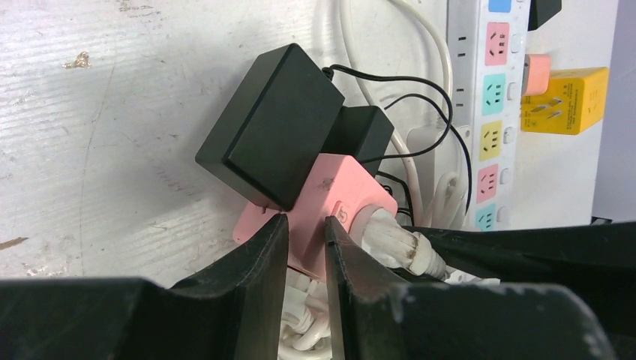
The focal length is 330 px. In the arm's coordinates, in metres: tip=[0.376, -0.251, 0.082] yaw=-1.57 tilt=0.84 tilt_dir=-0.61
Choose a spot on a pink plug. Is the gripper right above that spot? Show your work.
Pink plug: at (340, 189)
Spot straight below the gripper: (304, 220)
Error right in the picture ≈ 0.019 m
Error up in the picture ≈ 0.013 m
Picture right, in the arm's axes = (cos(yaw), sin(yaw)) = (cos(-1.57), sin(-1.57)) = (0.001, -1.000)
Picture up, in the arm's axes = (-sin(yaw), cos(yaw)) = (1.000, 0.001)
Move = error right * picture right + error up * picture up = 0.019 * (0.001, -1.000) + 0.013 * (1.000, 0.001) = (0.013, -0.019) m
Target = tip + move = (0.376, -0.251) + (0.013, -0.019) = (0.389, -0.270) m
Length of the move = sqrt(0.013^2 + (-0.019)^2) = 0.023 m
Lined up (within 0.02 m)? 0.023 >= 0.02, so no
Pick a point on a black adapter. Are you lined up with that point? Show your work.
Black adapter: at (259, 150)
Spot straight below the gripper: (304, 220)
Error right in the picture ≈ -0.017 m
Error up in the picture ≈ 0.032 m
Picture right, in the arm's axes = (cos(yaw), sin(yaw)) = (cos(-1.57), sin(-1.57)) = (0.001, -1.000)
Picture up, in the arm's axes = (-sin(yaw), cos(yaw)) = (1.000, 0.001)
Move = error right * picture right + error up * picture up = -0.017 * (0.001, -1.000) + 0.032 * (1.000, 0.001) = (0.032, 0.017) m
Target = tip + move = (0.376, -0.251) + (0.032, 0.017) = (0.408, -0.234) m
Length of the move = sqrt(0.032^2 + 0.017^2) = 0.036 m
Lined up (within 0.02 m)? 0.036 >= 0.02, so no
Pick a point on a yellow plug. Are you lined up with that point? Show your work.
Yellow plug: at (562, 112)
Spot straight below the gripper: (304, 220)
Error right in the picture ≈ 0.344 m
Error up in the picture ≈ 0.050 m
Picture right, in the arm's axes = (cos(yaw), sin(yaw)) = (cos(-1.57), sin(-1.57)) = (0.001, -1.000)
Picture up, in the arm's axes = (-sin(yaw), cos(yaw)) = (1.000, 0.001)
Move = error right * picture right + error up * picture up = 0.344 * (0.001, -1.000) + 0.050 * (1.000, 0.001) = (0.050, -0.344) m
Target = tip + move = (0.376, -0.251) + (0.050, -0.344) = (0.426, -0.595) m
Length of the move = sqrt(0.050^2 + (-0.344)^2) = 0.348 m
Lined up (within 0.02 m)? 0.348 >= 0.02, so no
